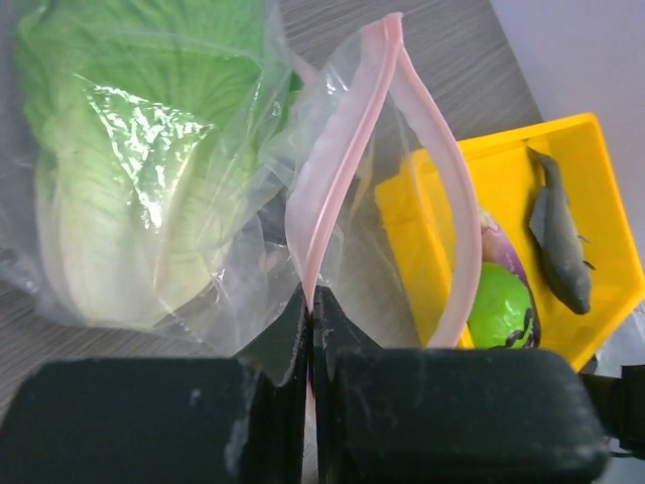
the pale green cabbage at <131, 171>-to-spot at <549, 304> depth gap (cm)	23.5
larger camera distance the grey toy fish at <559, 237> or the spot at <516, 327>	grey toy fish at <559, 237>
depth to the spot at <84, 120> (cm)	23.5
